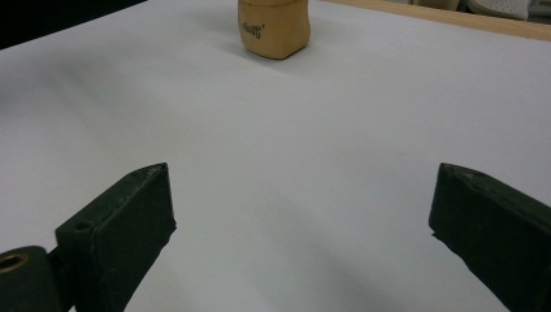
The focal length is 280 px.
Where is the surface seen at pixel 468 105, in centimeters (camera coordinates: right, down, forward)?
(15.4, -4.0, 22.3)

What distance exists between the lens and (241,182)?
0.648 ft

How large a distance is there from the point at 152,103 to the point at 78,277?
0.26 meters

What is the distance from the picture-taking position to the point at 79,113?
0.957 feet

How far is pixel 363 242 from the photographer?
15.5 centimetres

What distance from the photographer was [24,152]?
0.26m

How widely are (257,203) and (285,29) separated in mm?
198

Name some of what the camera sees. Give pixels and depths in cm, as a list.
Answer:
- cup [273,26]: 29.1 cm

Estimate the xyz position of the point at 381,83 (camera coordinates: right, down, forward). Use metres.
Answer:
(0.098, -0.066, 0.261)

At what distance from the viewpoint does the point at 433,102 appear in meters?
0.23

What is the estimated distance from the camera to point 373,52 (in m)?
0.30

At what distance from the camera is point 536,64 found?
0.25 metres

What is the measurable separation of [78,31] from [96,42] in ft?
0.30

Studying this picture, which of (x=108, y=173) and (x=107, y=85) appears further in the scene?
(x=107, y=85)

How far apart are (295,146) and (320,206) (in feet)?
0.19

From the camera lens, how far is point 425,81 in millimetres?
255

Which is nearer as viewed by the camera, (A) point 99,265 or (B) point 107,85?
(A) point 99,265

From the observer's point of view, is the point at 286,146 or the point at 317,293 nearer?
the point at 317,293
